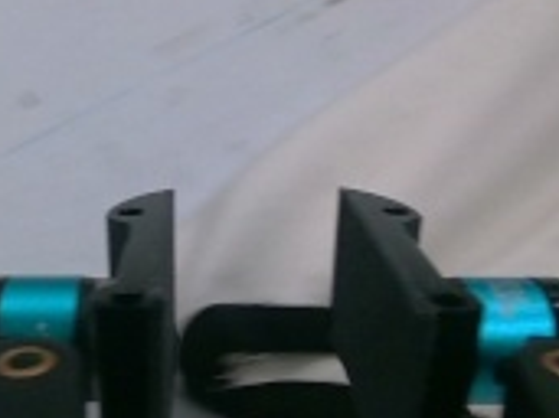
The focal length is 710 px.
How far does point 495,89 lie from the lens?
0.639 ft

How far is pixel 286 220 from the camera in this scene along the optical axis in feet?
0.521

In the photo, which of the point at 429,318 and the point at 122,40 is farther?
the point at 122,40

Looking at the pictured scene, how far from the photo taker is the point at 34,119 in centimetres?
16.7

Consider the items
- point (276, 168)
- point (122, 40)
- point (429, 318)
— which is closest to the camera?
point (429, 318)

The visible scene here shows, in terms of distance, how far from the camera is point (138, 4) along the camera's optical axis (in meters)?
0.200

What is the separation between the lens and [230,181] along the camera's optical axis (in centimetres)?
16.6

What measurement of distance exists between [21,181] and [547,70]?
0.460 feet

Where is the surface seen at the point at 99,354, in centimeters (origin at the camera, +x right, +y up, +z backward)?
(-2.0, -1.6, -7.6)

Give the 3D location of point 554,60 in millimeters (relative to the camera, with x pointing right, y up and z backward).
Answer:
(73, 40, -204)

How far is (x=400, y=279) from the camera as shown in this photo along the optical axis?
86 millimetres

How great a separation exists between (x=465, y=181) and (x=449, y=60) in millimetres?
42

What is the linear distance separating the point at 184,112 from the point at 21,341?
0.112 meters

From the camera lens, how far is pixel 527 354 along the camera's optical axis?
0.077 meters

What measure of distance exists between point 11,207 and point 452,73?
0.120 meters

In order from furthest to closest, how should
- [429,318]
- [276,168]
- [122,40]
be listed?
[122,40] → [276,168] → [429,318]

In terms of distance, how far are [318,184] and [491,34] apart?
8.0 centimetres

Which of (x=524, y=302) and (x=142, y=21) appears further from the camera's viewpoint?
(x=142, y=21)

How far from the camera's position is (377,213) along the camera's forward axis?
0.103 m

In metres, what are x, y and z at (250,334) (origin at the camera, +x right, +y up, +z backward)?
(-0.006, -0.023, -0.126)

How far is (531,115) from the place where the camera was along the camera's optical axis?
0.190 m

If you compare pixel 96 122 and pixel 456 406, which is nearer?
pixel 456 406

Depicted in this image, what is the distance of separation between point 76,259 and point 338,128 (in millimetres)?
73
